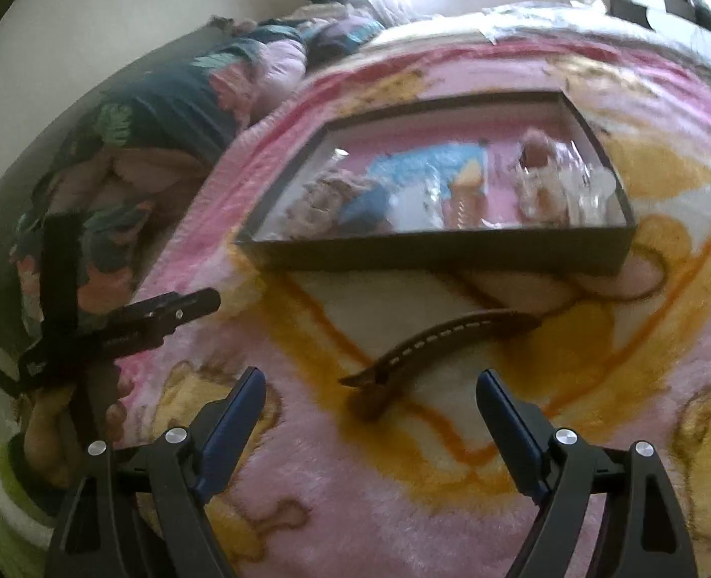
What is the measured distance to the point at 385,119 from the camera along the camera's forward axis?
338 millimetres

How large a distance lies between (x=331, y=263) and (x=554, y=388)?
0.170 metres

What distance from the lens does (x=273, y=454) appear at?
0.157 m

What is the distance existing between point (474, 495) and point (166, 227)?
65.0 cm

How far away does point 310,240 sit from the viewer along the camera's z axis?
0.690ft

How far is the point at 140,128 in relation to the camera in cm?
39.0

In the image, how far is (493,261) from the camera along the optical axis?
0.572 feet

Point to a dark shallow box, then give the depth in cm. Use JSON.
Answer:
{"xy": [438, 255], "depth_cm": 18.6}

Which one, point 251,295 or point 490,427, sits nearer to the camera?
point 490,427

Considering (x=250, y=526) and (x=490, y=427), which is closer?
(x=490, y=427)

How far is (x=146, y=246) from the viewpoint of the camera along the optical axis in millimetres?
526

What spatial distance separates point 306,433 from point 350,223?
0.145 m

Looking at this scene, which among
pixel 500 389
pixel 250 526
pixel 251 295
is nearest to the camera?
pixel 500 389

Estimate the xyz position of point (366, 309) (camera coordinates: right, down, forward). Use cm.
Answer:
(0.7, 1.4, 20.3)

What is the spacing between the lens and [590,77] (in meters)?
0.286

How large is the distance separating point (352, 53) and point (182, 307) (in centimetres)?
122.4

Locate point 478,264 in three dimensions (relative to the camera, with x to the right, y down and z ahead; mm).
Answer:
(77, -15, 181)

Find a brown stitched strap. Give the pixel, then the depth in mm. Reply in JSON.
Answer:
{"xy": [438, 348], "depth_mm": 162}

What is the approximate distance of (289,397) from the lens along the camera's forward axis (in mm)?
179
